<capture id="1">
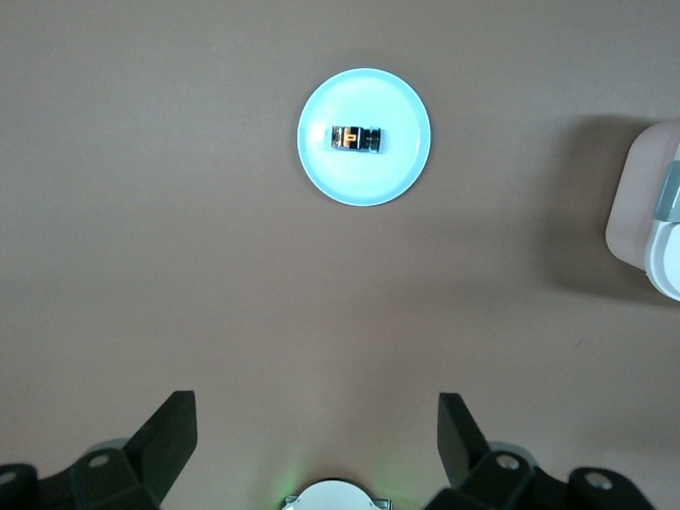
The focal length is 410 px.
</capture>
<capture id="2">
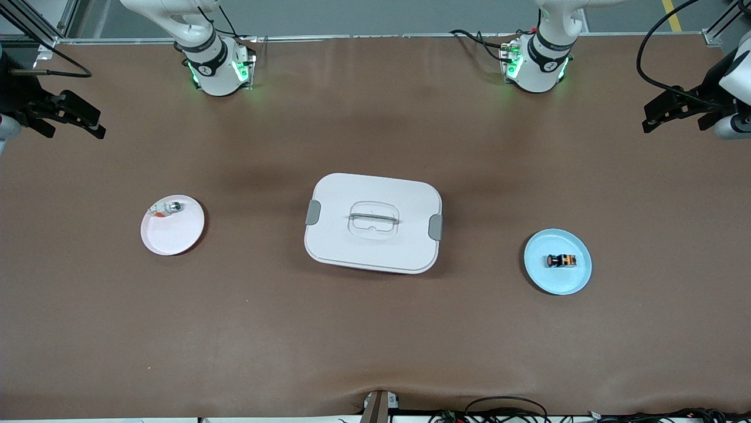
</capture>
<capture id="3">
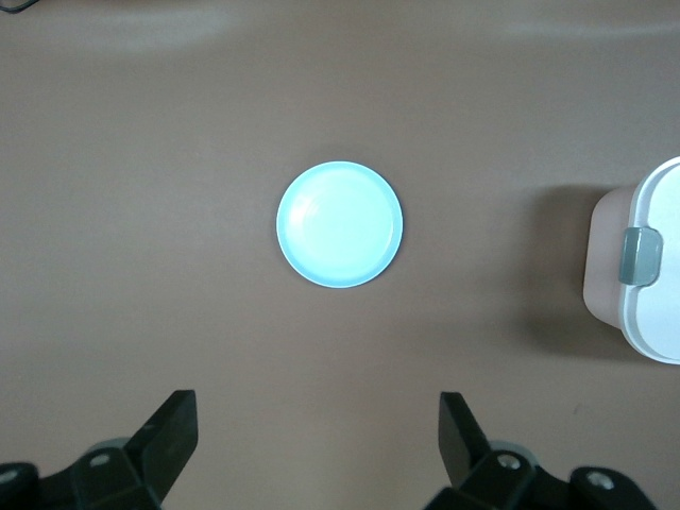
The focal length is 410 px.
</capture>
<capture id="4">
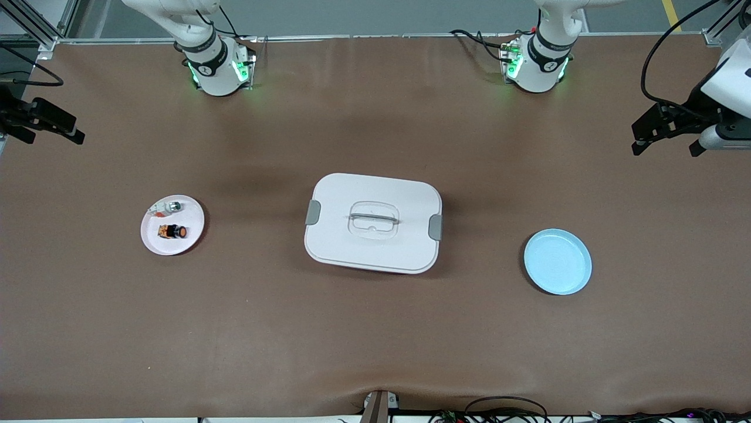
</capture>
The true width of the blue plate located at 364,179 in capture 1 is 18.7 cm.
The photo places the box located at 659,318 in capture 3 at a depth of 46.3 cm.
